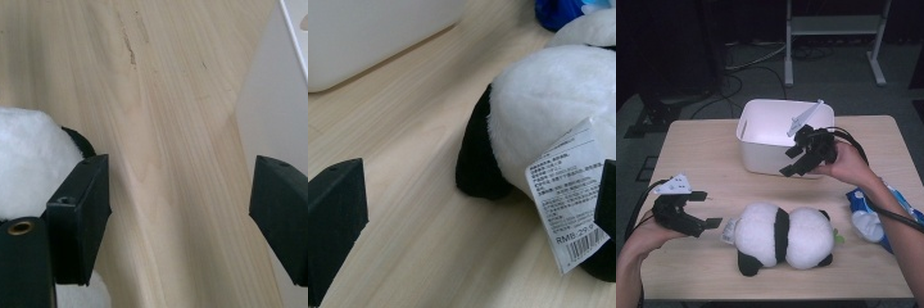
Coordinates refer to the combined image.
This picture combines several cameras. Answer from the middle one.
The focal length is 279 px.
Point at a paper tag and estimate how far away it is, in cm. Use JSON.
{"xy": [565, 193], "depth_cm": 12.7}
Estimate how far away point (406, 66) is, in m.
0.32
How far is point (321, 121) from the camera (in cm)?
26.2
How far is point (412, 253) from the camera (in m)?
0.20
